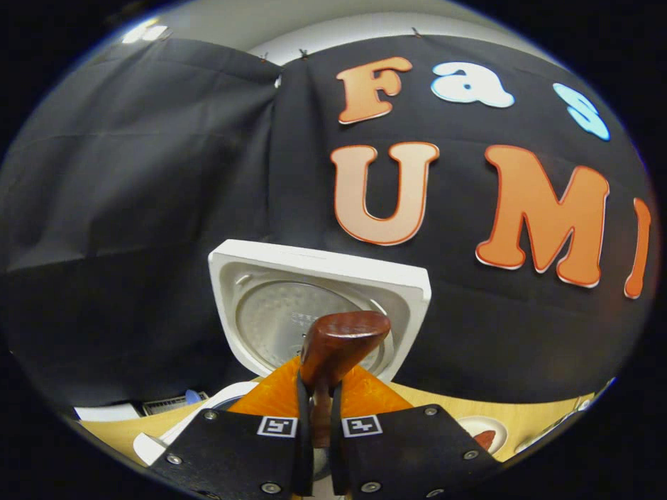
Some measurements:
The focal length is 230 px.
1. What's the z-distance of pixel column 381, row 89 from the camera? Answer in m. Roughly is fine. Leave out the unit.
0.49
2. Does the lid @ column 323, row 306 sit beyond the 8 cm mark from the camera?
Yes.
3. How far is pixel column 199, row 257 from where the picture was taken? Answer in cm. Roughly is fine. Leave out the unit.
75
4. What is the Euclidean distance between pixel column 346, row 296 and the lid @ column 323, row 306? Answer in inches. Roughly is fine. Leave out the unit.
1
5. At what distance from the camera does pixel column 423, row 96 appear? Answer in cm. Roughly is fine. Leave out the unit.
43
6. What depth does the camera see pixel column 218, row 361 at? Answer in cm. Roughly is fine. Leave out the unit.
91
